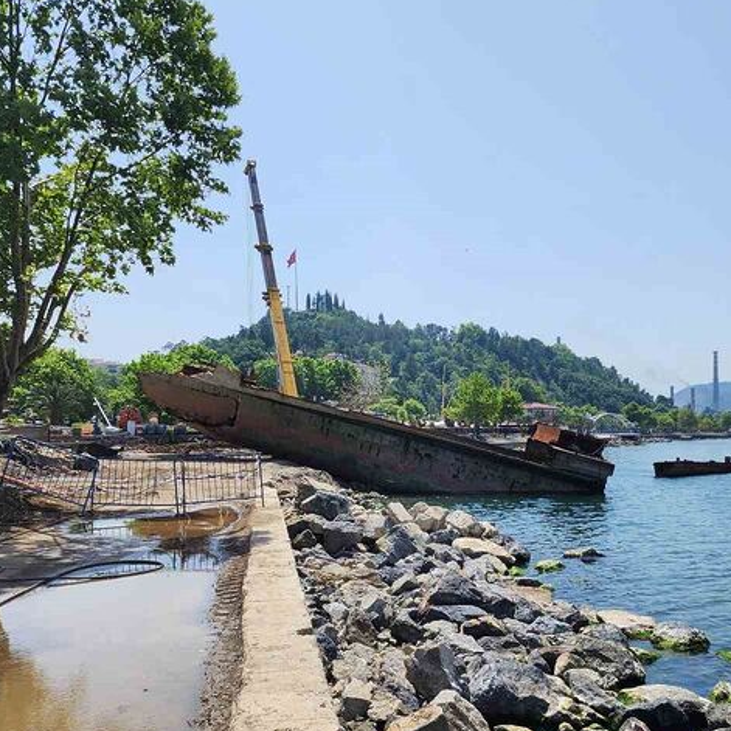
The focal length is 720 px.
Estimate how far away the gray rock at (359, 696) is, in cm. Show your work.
Edge pixels: (355, 678), (355, 720)
Physical span ≈ 34.2 cm
Apparent span = 720 − 678 = 42 px
Distance = focal length × physical span ÷ apparent span = 720 × 34.2 ÷ 42 = 586.3 cm
